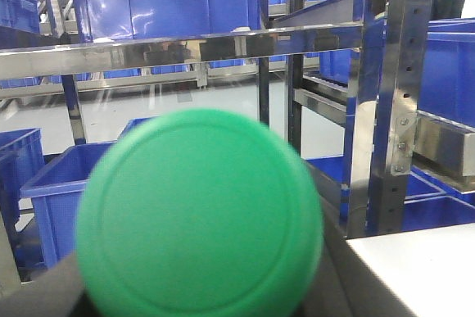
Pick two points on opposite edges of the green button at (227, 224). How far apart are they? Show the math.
Real span ~ 4.4 cm
Edges: (76, 224), (322, 224)
Span in the image = 322 - 76 = 246 px
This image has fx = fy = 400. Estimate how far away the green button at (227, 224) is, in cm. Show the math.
Distance from the camera = focal length * real span / span in the image = 400 * 4.4 / 246 = 7.2 cm
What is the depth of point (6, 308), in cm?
6.9
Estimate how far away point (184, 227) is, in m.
0.070
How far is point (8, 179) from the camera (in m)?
0.952
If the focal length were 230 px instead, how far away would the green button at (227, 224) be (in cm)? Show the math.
Distance from the camera = focal length * real span / span in the image = 230 * 4.4 / 246 = 4.1 cm
